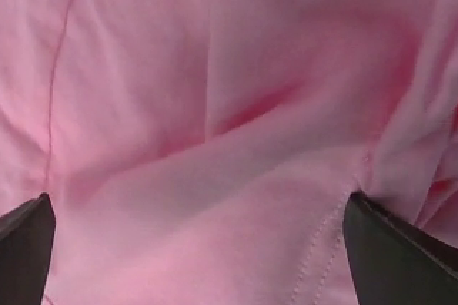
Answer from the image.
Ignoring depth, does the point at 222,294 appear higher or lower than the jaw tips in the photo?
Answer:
Lower.
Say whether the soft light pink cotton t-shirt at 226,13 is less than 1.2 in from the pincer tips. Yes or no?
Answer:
No.
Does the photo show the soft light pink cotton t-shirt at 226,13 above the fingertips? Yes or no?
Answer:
Yes.
